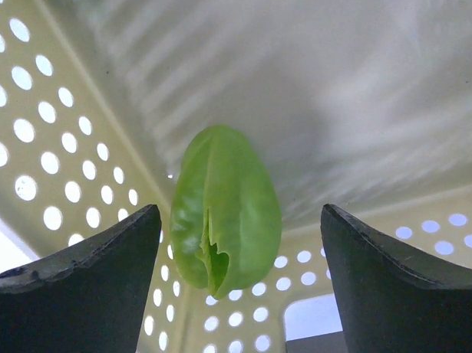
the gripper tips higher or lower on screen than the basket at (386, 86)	lower
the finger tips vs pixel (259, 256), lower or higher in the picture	higher
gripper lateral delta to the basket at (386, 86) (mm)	73 right
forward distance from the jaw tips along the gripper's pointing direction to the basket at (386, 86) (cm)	5.4
